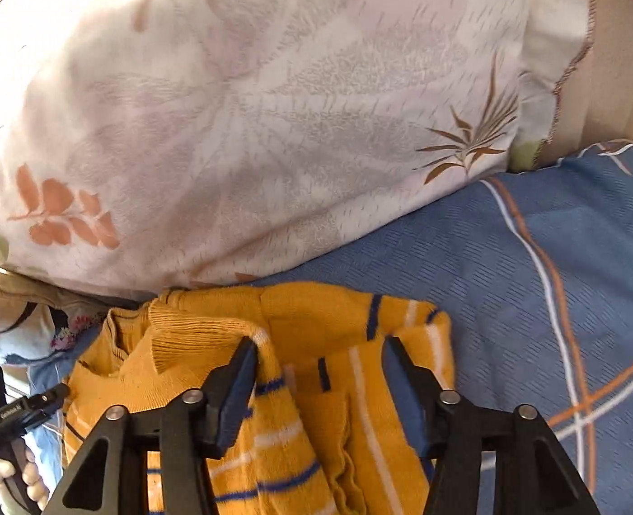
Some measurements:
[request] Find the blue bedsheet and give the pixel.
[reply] (528,283)
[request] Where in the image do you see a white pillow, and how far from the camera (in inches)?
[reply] (243,116), 4 inches
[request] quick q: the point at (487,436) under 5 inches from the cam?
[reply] Yep.
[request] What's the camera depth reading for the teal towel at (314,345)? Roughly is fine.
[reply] I don't see a teal towel.
